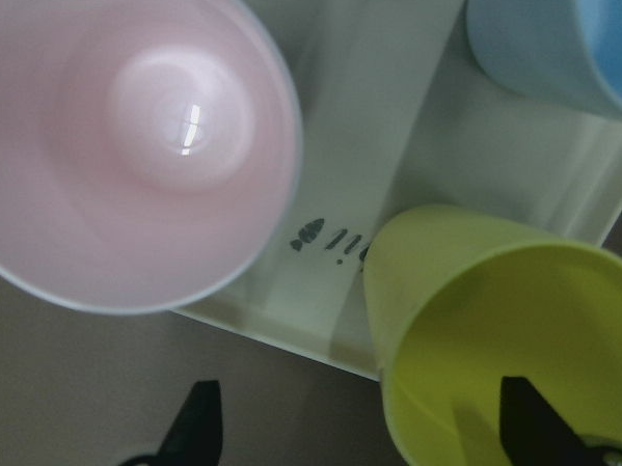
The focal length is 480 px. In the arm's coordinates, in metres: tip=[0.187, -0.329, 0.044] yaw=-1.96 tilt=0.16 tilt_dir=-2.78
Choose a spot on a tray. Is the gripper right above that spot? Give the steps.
Tray: pixel (408, 128)
Where the gripper would land: (337, 327)
Gap right in the image ≈ 0.029 m
Gap up in the image ≈ 0.083 m
Image right, in the arm's axes = (cos(yaw), sin(yaw)) = (cos(-1.96), sin(-1.96)) = (-0.379, -0.925)
Image up, in the arm's axes = (-sin(yaw), cos(yaw)) = (0.925, -0.379)
Move = gap right * image right + gap up * image up = 0.029 * (-0.379, -0.925) + 0.083 * (0.925, -0.379) = (0.066, -0.058) m
Target = tip + move = (0.187, -0.329) + (0.066, -0.058) = (0.253, -0.387) m
Distance to move = sqrt(0.066^2 + (-0.058)^2) = 0.088 m
Lined up (within 0.02 m)? 0.088 >= 0.02, so no
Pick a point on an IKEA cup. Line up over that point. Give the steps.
IKEA cup: pixel (480, 299)
Where the gripper would land: (337, 327)
Gap right in the image ≈ 0.058 m
Gap up in the image ≈ 0.013 m
Image right, in the arm's axes = (cos(yaw), sin(yaw)) = (cos(-1.96), sin(-1.96)) = (-0.379, -0.925)
Image up, in the arm's axes = (-sin(yaw), cos(yaw)) = (0.925, -0.379)
Move = gap right * image right + gap up * image up = 0.058 * (-0.379, -0.925) + 0.013 * (0.925, -0.379) = (-0.010, -0.059) m
Target = tip + move = (0.187, -0.329) + (-0.010, -0.059) = (0.177, -0.388) m
Distance to move = sqrt((-0.010)^2 + (-0.059)^2) = 0.060 m
Lined up already (within 0.02 m)? 0.060 >= 0.02, so no
